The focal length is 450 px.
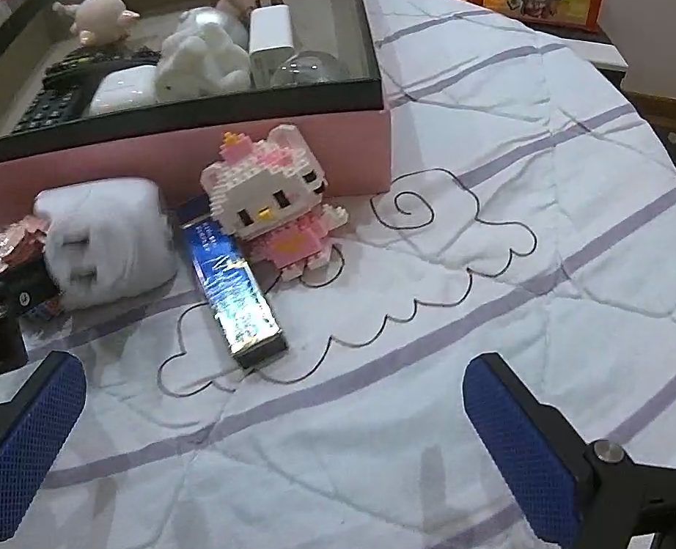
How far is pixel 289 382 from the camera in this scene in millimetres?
156

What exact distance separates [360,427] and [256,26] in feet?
0.641

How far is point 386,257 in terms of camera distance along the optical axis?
0.180 m

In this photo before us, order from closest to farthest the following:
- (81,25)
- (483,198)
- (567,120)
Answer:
1. (483,198)
2. (567,120)
3. (81,25)

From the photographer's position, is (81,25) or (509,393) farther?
(81,25)

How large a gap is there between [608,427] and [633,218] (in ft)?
0.320

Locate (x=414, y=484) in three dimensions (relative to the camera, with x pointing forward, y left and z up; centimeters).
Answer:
(13.4, -2.6, -6.8)

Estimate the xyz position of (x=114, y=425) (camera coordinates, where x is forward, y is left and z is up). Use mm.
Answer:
(150, 82, -60)

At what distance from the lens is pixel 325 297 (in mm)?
174

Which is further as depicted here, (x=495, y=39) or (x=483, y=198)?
(x=495, y=39)

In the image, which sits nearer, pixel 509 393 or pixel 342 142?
pixel 509 393

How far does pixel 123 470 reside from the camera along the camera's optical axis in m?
0.140

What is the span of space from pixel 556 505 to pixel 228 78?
216 millimetres

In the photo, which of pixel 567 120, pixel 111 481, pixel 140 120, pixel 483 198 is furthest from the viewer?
pixel 567 120

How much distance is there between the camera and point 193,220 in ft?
0.597

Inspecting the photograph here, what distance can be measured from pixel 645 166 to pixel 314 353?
0.192m

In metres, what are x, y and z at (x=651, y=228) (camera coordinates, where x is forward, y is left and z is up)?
(0.175, -0.149, 0.017)

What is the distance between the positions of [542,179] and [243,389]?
0.158 metres

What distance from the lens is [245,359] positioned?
15.5 centimetres

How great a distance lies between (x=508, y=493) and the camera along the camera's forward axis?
0.129 meters

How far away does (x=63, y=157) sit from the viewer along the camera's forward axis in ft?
0.549

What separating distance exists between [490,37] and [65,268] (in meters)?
0.274

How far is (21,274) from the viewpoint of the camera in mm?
140
